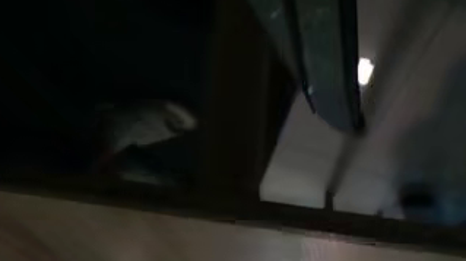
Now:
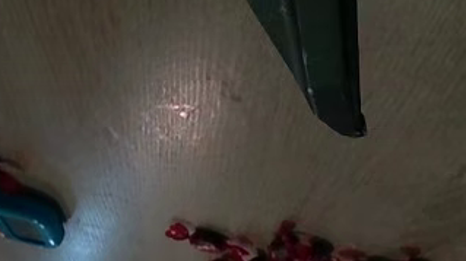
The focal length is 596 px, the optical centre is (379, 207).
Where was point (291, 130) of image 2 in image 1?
out of view
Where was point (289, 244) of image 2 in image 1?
out of view
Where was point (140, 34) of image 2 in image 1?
out of view
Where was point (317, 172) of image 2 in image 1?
out of view
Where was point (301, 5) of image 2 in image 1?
on the gripper
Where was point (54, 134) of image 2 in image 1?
out of view
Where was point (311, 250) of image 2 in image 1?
out of view
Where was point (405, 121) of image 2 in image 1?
out of view
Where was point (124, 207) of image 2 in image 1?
out of view
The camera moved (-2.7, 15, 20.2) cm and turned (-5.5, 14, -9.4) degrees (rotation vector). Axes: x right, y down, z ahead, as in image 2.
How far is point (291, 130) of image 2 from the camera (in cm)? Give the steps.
Same point in image 1: out of view, so can't triangulate
Depth ≈ 29.3 cm
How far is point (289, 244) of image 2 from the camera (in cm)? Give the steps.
Same point in image 1: out of view, so can't triangulate
Depth ≈ 40.0 cm
